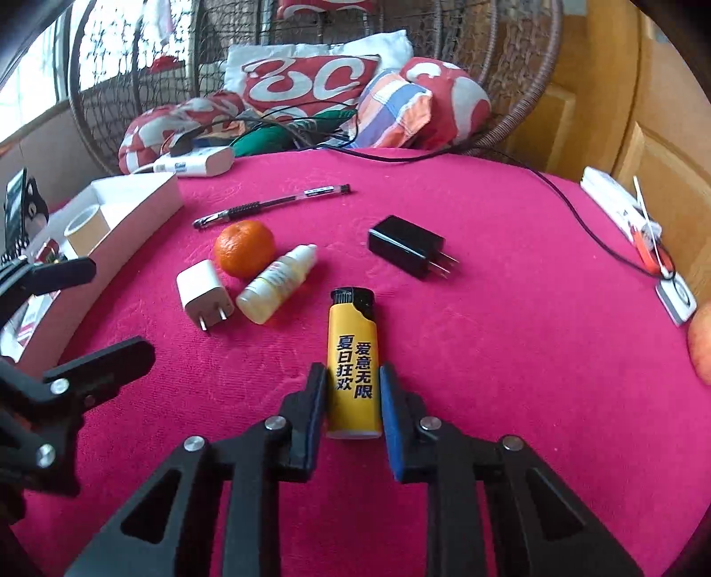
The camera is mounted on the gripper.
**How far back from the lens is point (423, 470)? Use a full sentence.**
In this image, the depth of point (423, 470) is roughly 6.5 centimetres.

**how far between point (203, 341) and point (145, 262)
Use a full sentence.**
Going straight from point (203, 341) to point (145, 262) covers 12.0 centimetres.

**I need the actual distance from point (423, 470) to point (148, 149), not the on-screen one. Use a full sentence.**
Measured in 3D, the distance from point (423, 470) to point (148, 149) is 56.1 centimetres.

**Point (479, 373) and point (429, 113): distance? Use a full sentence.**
Point (429, 113) lies at a distance from point (479, 373) of about 29.4 centimetres.

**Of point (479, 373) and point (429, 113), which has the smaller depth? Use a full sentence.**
From the camera's viewpoint, the closer of point (479, 373) and point (429, 113) is point (479, 373).

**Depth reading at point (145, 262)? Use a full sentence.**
Measured from the camera, point (145, 262) is 18.8 centimetres away.

